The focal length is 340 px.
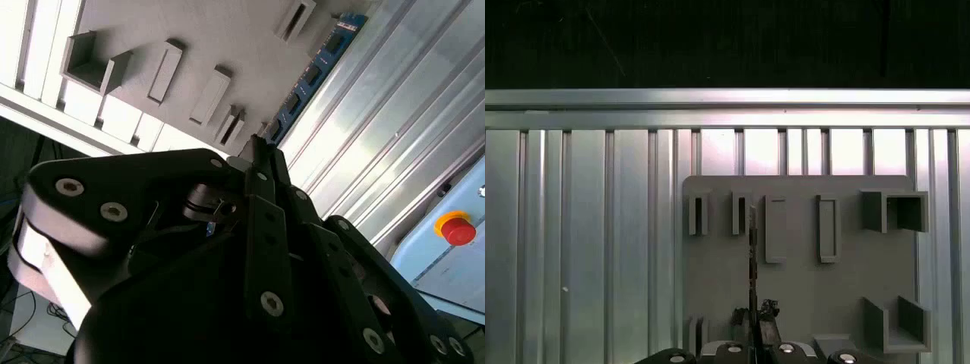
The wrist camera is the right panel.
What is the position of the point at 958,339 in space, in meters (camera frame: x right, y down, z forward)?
(0.166, 0.113, 0.244)

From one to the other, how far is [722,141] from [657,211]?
8.2cm

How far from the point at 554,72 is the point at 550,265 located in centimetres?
82.1

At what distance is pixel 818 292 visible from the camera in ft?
0.924

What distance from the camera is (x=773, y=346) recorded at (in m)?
0.111

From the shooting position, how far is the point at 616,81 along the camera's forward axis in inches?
37.19

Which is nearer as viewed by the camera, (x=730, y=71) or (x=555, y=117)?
(x=555, y=117)

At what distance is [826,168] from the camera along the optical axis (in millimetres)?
313

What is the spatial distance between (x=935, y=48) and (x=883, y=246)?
2.993 ft

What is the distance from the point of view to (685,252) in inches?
11.86

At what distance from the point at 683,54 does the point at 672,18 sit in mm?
108

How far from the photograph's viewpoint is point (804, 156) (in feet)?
0.984

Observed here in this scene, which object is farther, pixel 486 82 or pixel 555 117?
pixel 486 82

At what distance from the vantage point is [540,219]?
0.294m

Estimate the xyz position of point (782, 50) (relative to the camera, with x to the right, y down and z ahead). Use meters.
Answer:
(0.153, -0.366, 0.946)

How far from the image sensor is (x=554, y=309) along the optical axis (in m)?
0.293

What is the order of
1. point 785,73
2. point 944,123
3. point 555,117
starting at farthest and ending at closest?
point 785,73, point 944,123, point 555,117

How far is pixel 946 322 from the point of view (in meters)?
0.260

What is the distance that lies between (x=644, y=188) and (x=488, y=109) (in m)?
0.128

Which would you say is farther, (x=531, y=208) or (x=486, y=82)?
(x=486, y=82)

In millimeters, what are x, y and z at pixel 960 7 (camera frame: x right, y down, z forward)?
(667, -500, 958)

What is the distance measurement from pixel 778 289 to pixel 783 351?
0.184m

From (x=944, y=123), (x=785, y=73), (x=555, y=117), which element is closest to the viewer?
(x=555, y=117)
